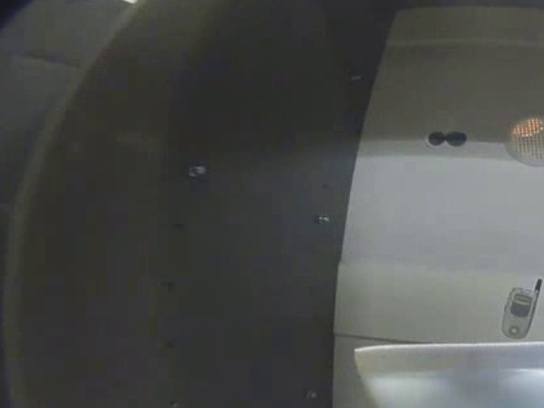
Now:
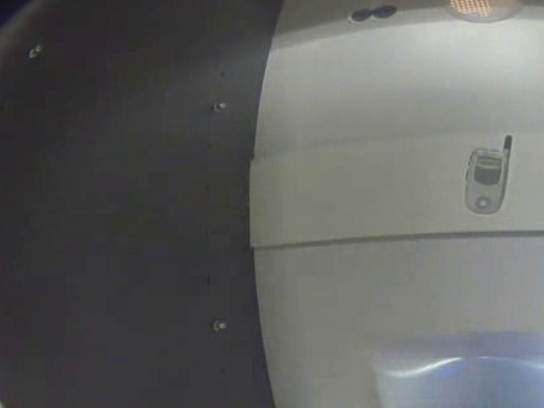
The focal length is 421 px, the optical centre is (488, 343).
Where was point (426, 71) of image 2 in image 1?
[485, 210]
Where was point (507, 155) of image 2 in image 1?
[536, 295]
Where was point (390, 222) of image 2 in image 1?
[445, 333]
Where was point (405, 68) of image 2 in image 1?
[469, 204]
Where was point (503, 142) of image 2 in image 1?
[535, 284]
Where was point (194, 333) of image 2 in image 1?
[291, 399]
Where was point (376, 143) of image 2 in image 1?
[441, 269]
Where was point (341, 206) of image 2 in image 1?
[409, 315]
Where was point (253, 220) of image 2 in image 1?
[337, 311]
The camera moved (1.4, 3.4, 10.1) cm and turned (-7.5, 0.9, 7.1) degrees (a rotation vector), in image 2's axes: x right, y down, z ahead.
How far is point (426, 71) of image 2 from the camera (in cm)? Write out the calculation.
Match in image 1: (485, 210)
Lens distortion: too large to triangulate
Depth by eye ~ 22.1 cm
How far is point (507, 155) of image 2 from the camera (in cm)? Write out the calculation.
Match in image 1: (536, 295)
Lens distortion: too large to triangulate
Depth by eye ~ 23.2 cm
